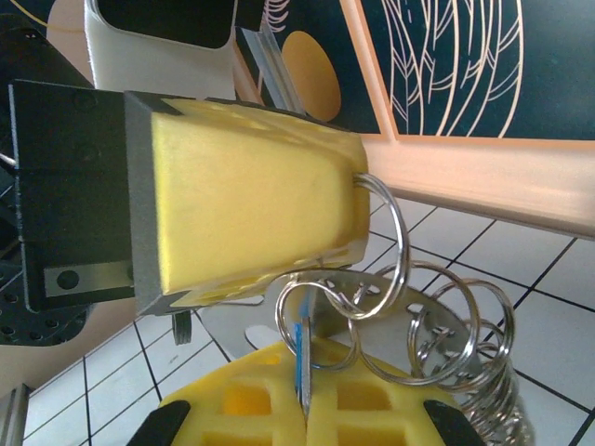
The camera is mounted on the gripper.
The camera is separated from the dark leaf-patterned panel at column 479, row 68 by 44 centimeters.
